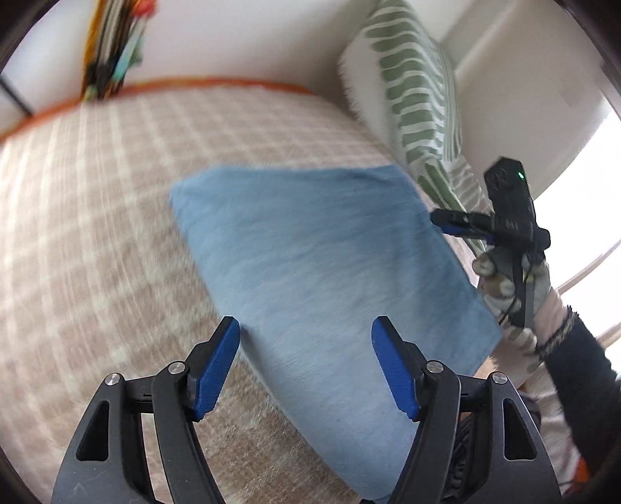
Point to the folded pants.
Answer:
(322, 268)

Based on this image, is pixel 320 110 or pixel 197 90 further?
pixel 320 110

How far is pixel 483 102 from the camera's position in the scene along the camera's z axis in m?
0.742

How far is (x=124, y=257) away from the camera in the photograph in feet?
0.525

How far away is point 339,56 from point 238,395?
78.2 centimetres

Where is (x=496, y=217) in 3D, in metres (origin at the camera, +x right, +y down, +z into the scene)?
(0.194, -0.042, 0.186)

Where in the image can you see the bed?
[97,240]

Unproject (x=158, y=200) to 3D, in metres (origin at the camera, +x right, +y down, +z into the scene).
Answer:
(-0.150, -0.059, 0.201)

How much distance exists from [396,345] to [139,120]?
40.1cm

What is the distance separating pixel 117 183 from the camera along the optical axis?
0.186 m

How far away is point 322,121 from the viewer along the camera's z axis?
0.443 meters

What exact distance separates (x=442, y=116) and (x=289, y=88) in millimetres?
481

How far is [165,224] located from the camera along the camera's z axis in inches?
7.59

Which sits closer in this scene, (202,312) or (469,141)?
(202,312)

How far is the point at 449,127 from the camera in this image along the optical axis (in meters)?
0.655

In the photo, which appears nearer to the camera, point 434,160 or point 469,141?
point 434,160

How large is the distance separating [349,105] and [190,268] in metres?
0.584

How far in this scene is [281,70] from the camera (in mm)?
461

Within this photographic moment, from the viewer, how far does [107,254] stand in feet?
0.501
